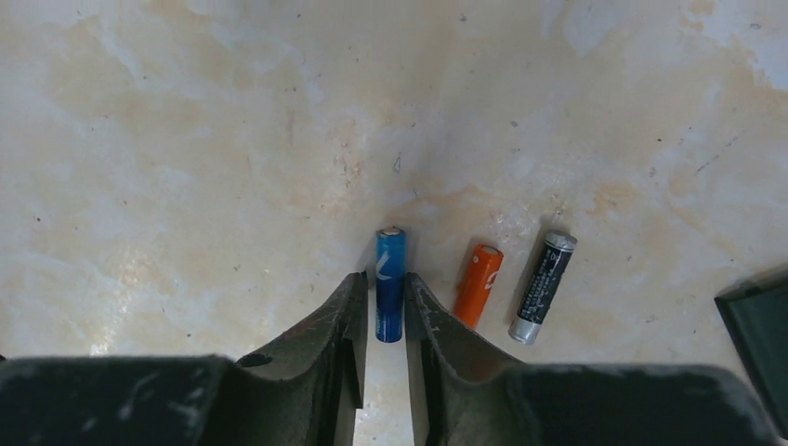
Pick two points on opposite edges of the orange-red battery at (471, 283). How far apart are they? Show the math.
Physical size: about 1.0 cm
Endpoints: (462, 279), (489, 290)
Size in pixels = sqrt((489 - 462)^2 + (290 - 279)^2) = 29 px
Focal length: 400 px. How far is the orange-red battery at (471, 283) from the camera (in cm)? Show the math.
Depth = focal length * physical size / size in pixels = 400 * 1.0 / 29 = 13.8 cm
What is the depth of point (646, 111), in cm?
12.4
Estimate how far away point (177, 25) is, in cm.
13.1
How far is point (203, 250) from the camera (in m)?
0.156
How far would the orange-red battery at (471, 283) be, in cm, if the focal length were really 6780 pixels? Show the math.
Depth = focal length * physical size / size in pixels = 6780 * 1.0 / 29 = 233.8 cm
